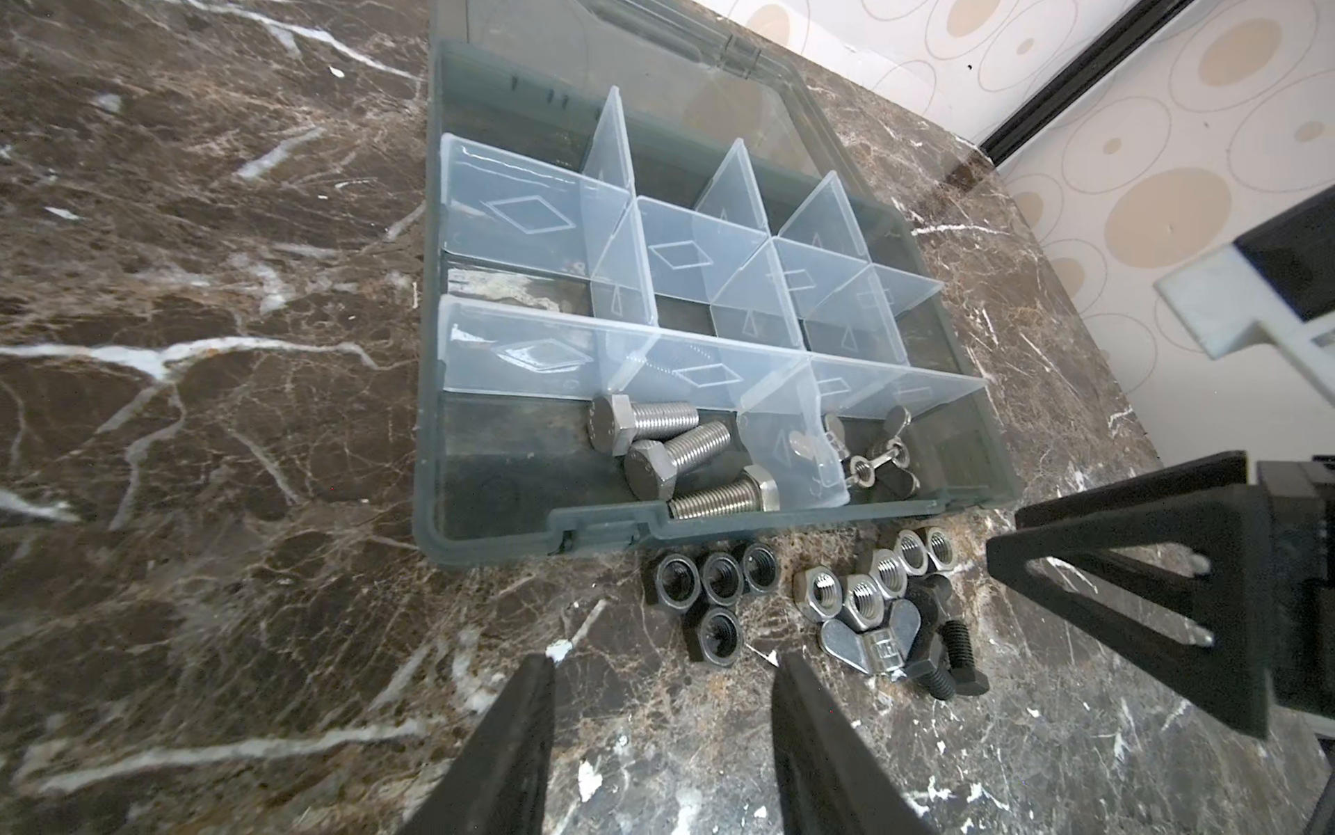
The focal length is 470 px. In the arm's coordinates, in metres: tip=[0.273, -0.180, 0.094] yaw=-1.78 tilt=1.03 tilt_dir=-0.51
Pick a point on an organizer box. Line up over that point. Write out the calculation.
Organizer box: at (614, 531)
Spot straight below the gripper: (545, 689)
Gap right in the image ≈ 0.005 m
Gap up in the image ≈ 0.041 m
Image right, in the arm's axes = (cos(yaw), sin(yaw)) = (cos(-1.78), sin(-1.78)) = (-0.208, -0.978)
Image up, in the arm's axes = (-sin(yaw), cos(yaw)) = (0.978, -0.208)
Move = gap right · image right + gap up · image up = 0.005 · (-0.208, -0.978) + 0.041 · (0.978, -0.208) = (0.039, -0.013) m
Target = tip + move = (0.273, -0.180) + (0.039, -0.013) = (0.312, -0.193) m
Length of the move = √(0.039² + (-0.013)²) = 0.041 m
Lined up to begin with (within 0.02 m)? 0.041 ≥ 0.02, so no
